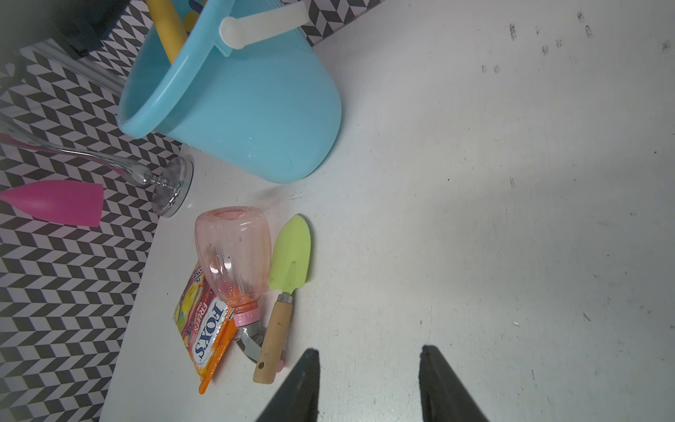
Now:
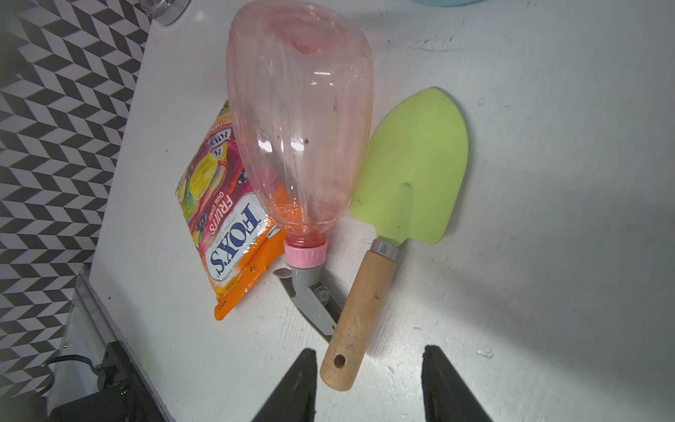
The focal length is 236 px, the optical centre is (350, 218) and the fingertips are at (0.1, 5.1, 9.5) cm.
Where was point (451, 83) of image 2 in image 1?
[303, 210]
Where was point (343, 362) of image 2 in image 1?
[263, 364]
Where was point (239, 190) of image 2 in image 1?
[210, 297]
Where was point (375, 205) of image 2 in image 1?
[280, 278]
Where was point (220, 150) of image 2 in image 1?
[199, 278]
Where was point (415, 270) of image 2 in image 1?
[302, 305]
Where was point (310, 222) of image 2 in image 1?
[242, 296]
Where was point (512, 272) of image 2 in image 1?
[339, 286]
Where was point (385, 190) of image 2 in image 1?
[283, 268]
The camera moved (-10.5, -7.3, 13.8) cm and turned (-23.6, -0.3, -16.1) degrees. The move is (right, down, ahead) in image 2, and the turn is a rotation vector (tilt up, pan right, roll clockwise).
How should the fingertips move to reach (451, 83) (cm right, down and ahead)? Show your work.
Match in image 1: (303, 210)
Lens distortion: small
With the camera's turn undone = (303, 210) rotated by (23.6, 0.3, 16.1) degrees = (318, 92)
Shift in x = 318 - 451 = -133 px
Pixels from centre = 318 - 350 = -32 px
Depth = (focal length * move right - pixels from centre * move ahead) / shift = (236 * (-10.5) - (-32) * 13.8) / (-133) = (-2478 - (-441.6)) / (-133) = -2036.4 / (-133) = 15.3 cm
Right of the camera ~ 6.5 cm
Down from the camera ~ -8.2 cm
From the fingertips = (right, down, depth) - fingertips = (6.5, -8.2, 15.3) - (0.1, 5.1, 9.5) = (6.4, -13.3, 5.8) cm
Would closing now pinch that exact spot? no
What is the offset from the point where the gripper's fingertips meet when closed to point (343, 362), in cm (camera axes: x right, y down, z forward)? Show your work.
Match in image 1: (263, 364)
Lens distortion: small
With the camera's turn undone = (263, 364) rotated by (23.6, 0.3, 16.1) degrees = (255, 228)
Shift in y = 228 - 362 = -134 px
Pixels from centre = 228 - 218 = 10 px
Depth = (focal length * move down - pixels from centre * move ahead) / shift = (236 * (-7.3) - 10 * 13.8) / (-134) = (-1722.8 - 138) / (-134) = -1860.8 / (-134) = 13.9 cm
Right of the camera ~ -0.4 cm
Down from the camera ~ 7.9 cm
From the fingertips = (right, down, depth) - fingertips = (-0.4, 7.9, 13.9) - (0.1, 5.1, 9.5) = (-0.5, 2.8, 4.4) cm
Would closing now pinch that exact spot? no
